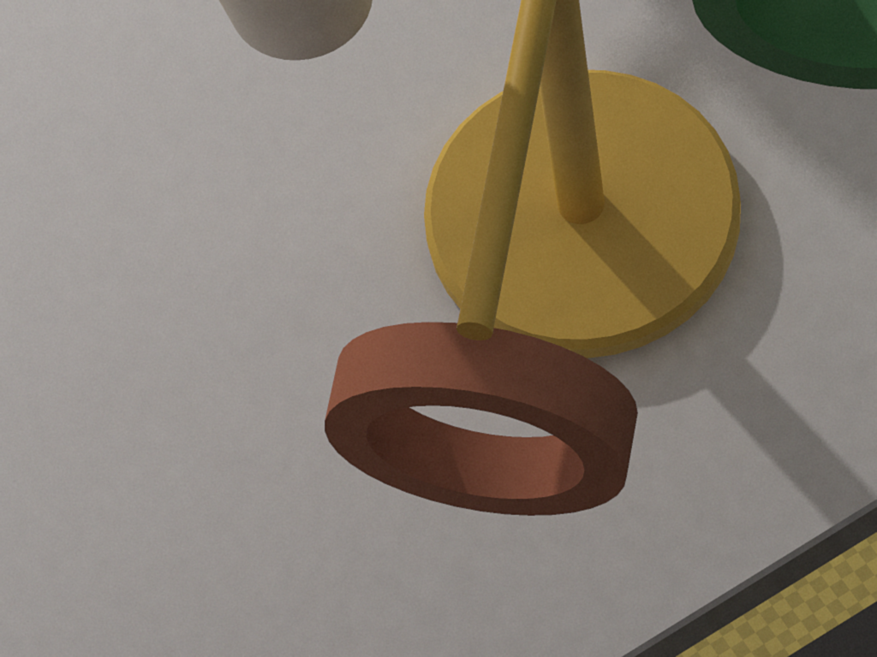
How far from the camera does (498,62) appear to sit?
138.5cm

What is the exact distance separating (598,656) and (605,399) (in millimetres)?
172

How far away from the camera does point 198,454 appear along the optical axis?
4.334 feet

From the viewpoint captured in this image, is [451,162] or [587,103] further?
[451,162]

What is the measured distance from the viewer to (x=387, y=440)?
1.177 m

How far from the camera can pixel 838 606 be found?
6.547 ft

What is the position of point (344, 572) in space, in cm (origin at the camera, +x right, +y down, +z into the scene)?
(-3.6, 9.4, 129.3)

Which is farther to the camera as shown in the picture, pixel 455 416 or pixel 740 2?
pixel 455 416

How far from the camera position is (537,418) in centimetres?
111.6

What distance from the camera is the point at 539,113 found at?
1356 mm

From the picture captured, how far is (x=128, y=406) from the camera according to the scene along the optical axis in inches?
52.49

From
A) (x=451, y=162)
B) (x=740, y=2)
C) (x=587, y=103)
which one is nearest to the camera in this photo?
(x=740, y=2)

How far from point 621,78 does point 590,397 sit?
269mm

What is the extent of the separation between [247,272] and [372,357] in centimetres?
23.5

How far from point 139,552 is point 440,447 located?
0.169m

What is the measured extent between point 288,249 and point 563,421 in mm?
270

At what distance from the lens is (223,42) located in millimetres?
1402

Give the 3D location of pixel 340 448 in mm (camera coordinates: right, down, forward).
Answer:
(-34, 42, 1172)

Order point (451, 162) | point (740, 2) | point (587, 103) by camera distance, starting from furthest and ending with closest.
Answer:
point (451, 162) > point (587, 103) > point (740, 2)

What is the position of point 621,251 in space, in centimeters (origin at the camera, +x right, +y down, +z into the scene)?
(7.2, -3.0, 132.5)

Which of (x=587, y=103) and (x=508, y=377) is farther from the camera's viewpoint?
(x=587, y=103)

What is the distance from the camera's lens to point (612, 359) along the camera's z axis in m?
1.320

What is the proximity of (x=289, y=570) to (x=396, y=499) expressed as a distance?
5.0cm
